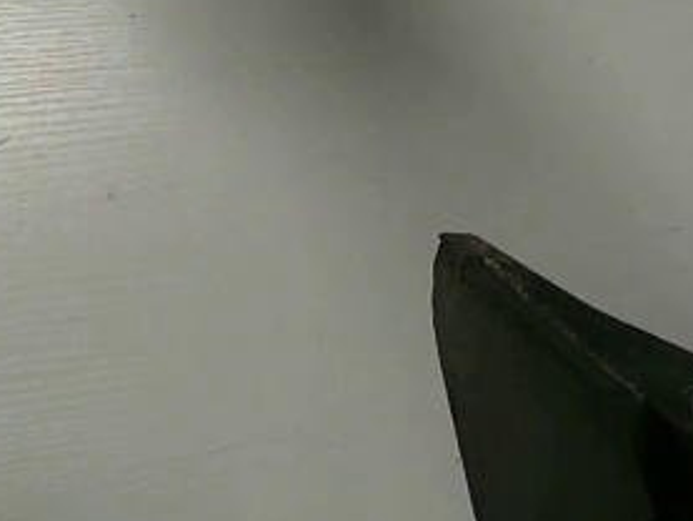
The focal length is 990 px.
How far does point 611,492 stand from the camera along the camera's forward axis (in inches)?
3.65

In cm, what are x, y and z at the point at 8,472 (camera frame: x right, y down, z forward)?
(-12.8, 8.1, 36.9)

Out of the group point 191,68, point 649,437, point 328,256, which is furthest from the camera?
point 328,256

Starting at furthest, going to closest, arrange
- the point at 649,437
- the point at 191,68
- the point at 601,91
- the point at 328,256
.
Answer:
the point at 601,91, the point at 328,256, the point at 191,68, the point at 649,437

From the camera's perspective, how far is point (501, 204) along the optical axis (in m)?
0.487

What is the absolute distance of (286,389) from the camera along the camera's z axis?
42.8cm

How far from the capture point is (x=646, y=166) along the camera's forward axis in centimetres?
53.3

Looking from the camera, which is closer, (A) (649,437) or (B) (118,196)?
(A) (649,437)

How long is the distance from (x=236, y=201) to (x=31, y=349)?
10.6 centimetres

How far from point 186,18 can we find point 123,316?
0.424ft

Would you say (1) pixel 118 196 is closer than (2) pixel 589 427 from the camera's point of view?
No

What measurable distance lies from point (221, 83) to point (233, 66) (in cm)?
1.0

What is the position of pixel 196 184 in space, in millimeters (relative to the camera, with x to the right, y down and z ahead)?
(-63, -32, 410)

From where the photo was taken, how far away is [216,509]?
0.411 meters

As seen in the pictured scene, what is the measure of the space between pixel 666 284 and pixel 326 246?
0.196m

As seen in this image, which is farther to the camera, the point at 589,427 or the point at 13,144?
the point at 13,144

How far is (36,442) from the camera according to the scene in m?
0.375

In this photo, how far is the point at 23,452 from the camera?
1.222 ft

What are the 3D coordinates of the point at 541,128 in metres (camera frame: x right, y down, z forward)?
(0.095, -0.066, 0.501)

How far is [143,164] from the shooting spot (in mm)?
399

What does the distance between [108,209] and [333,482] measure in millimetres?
152

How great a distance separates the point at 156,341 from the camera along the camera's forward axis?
400 mm

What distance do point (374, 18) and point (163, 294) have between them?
0.163 m
